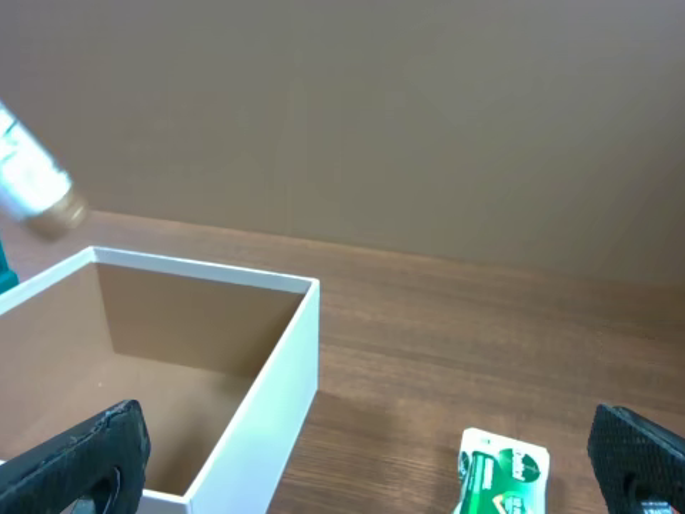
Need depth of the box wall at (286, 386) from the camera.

287 mm

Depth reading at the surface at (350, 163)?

602 mm

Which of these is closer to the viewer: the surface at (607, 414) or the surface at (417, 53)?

the surface at (607, 414)

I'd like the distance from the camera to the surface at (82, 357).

378 mm

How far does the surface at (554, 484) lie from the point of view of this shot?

302 mm

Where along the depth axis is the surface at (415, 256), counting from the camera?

626 mm

